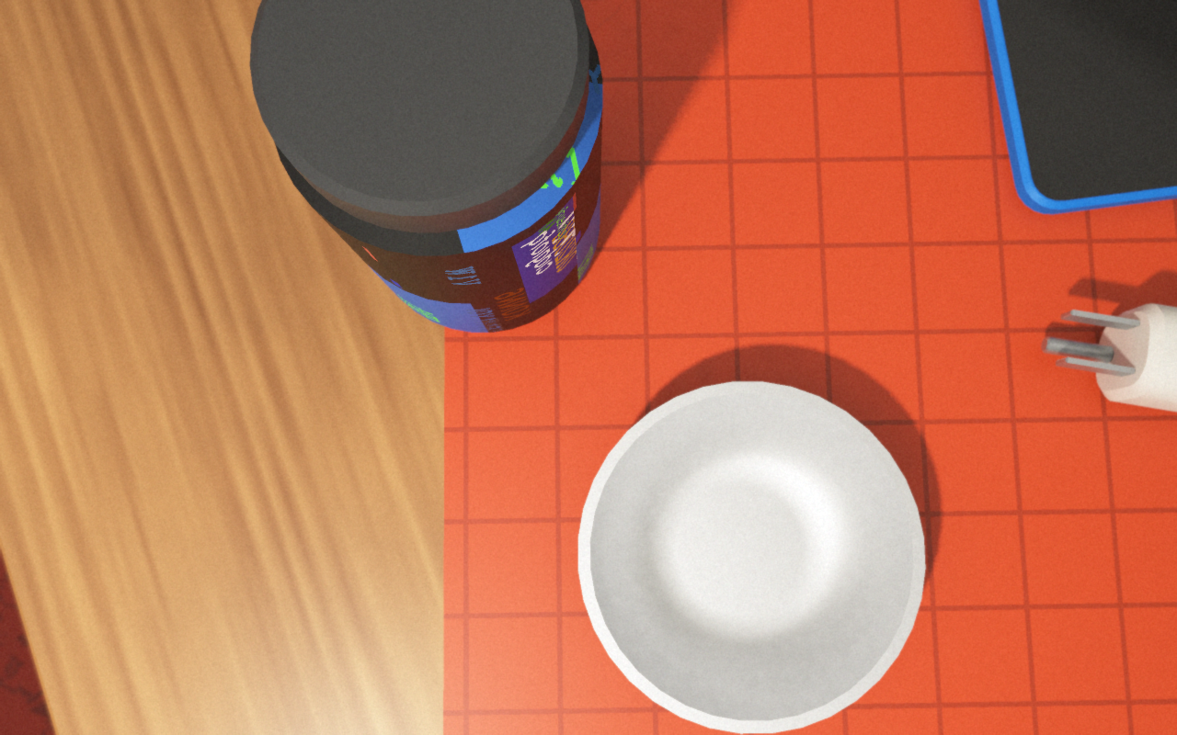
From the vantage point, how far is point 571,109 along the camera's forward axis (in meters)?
0.174

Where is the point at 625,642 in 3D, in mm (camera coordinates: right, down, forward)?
(9, 70, 252)

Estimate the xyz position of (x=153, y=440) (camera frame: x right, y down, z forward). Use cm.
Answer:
(-12.3, 2.1, 28.0)

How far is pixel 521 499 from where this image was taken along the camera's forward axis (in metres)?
0.277

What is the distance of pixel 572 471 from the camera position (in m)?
0.278

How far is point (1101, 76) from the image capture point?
0.931ft

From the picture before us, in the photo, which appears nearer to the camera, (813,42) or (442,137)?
(442,137)

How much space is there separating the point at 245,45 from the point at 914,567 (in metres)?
0.239

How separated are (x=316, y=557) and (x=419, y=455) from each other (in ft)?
0.130

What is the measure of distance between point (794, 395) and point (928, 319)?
5.6 cm

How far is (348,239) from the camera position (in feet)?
0.653

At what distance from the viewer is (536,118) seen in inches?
6.79

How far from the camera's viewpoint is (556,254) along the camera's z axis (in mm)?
226

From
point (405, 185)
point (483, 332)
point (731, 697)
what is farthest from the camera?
point (483, 332)

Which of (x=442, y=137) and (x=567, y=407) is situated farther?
(x=567, y=407)

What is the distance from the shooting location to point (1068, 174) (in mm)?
280

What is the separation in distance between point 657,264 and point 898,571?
0.348 ft
